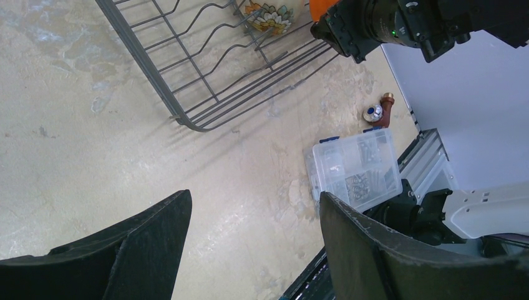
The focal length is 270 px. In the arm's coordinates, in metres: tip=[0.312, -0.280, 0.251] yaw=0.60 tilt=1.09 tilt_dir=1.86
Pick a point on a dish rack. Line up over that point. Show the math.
Dish rack: pixel (219, 65)
Going straight down, the gripper lands at: (170, 195)
Gap right in the image ≈ 0.056 m
Gap up in the image ≈ 0.192 m
Image right, in the arm's axes = (cos(yaw), sin(yaw)) = (cos(0.60), sin(0.60)) = (0.825, 0.565)
Image up, in the arm's axes = (-sin(yaw), cos(yaw)) = (-0.565, 0.825)
Move = gap right × image right + gap up × image up = 0.056 × (0.825, 0.565) + 0.192 × (-0.565, 0.825) = (-0.062, 0.190) m
Goal = tip + move = (0.312, -0.280) + (-0.062, 0.190) = (0.250, -0.090) m
Distance to move = √((-0.062)² + 0.190²) = 0.200 m
Lined up already (within 0.02 m)? 0.200 ≥ 0.02, so no
